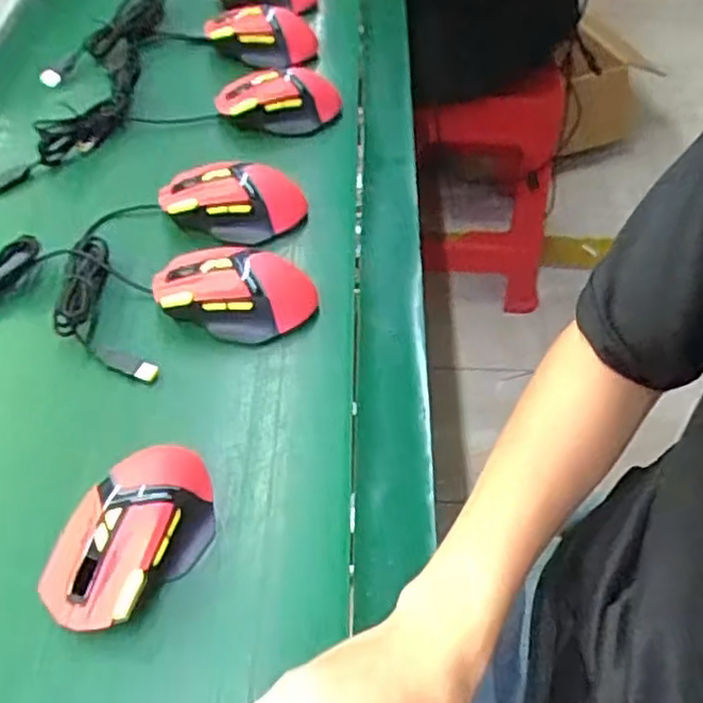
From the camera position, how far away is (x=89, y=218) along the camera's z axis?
2.153 ft

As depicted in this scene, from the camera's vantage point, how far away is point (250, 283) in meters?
0.518

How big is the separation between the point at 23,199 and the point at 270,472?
35.5 cm

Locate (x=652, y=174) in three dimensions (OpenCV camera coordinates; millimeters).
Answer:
(791, -464, 1886)

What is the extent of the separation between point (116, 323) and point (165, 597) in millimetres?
208

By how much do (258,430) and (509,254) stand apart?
107.4cm

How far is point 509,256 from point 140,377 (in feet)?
3.557

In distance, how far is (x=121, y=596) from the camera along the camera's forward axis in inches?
15.41

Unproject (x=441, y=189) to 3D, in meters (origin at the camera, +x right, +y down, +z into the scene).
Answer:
(0.186, -0.336, 1.489)

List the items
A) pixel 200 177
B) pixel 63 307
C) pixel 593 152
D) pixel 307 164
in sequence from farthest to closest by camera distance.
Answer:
pixel 593 152
pixel 307 164
pixel 200 177
pixel 63 307

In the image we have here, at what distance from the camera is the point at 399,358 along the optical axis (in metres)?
0.531

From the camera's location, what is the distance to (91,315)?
1.679ft

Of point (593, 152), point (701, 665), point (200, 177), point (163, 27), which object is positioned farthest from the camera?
point (593, 152)

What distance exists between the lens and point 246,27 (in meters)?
0.745

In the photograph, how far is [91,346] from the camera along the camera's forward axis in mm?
514

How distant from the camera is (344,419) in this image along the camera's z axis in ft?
1.686

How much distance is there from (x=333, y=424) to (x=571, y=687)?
221 millimetres

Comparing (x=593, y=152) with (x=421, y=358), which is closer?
(x=421, y=358)

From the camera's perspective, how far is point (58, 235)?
0.648 m

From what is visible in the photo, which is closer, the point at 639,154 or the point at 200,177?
the point at 200,177

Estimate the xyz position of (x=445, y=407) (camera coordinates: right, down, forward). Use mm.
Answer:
(174, 103, 1330)

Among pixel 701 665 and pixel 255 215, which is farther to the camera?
pixel 255 215

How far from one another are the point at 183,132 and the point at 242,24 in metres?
0.148
